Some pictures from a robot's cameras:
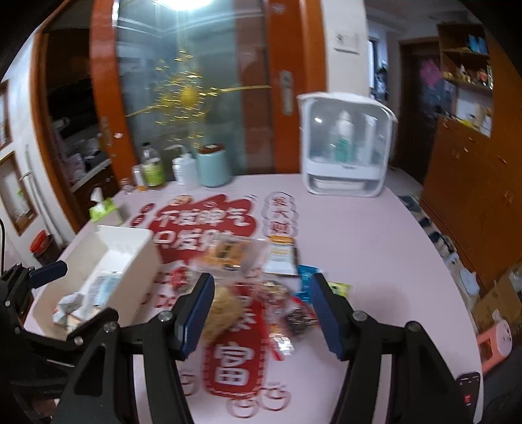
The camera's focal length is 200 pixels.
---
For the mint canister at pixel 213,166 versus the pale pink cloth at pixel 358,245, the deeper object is the mint canister.
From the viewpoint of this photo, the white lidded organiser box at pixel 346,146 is 18 inches away.
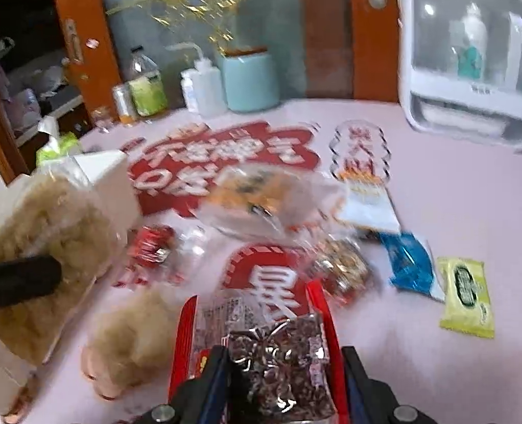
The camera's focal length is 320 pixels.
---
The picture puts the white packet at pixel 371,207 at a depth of 9 inches.
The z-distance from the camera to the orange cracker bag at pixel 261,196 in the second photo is 10 inches.
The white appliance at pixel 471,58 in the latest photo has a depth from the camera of 13 inches.
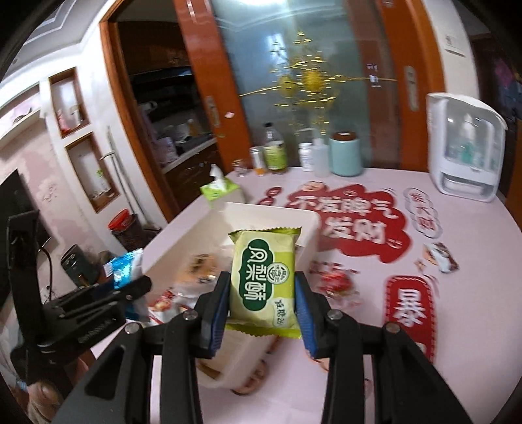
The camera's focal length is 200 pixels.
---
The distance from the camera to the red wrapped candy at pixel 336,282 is 10 inches.
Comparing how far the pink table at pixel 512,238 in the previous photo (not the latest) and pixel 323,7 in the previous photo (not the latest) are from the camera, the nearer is the pink table at pixel 512,238 in the previous photo (not the latest).
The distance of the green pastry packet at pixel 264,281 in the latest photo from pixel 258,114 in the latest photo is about 26 inches.
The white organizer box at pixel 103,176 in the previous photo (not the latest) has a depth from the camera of 11 inches.
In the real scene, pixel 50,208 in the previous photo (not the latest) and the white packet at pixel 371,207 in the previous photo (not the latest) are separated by 8 inches, point to point.
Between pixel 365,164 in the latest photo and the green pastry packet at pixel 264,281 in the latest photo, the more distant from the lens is pixel 365,164 in the latest photo.
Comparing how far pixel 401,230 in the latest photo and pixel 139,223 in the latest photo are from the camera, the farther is pixel 139,223 in the latest photo.
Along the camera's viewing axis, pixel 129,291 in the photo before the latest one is 10 inches out.
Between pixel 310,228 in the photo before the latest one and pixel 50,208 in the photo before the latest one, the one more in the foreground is pixel 50,208 in the photo before the latest one.
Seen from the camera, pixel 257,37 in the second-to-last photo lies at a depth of 23 inches.
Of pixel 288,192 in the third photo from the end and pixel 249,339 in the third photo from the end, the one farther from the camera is pixel 288,192 in the third photo from the end.
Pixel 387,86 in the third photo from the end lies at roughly 71 inches from the camera.
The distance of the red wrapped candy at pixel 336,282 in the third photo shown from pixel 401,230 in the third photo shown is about 8 inches.
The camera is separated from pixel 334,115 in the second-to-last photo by 20 inches.
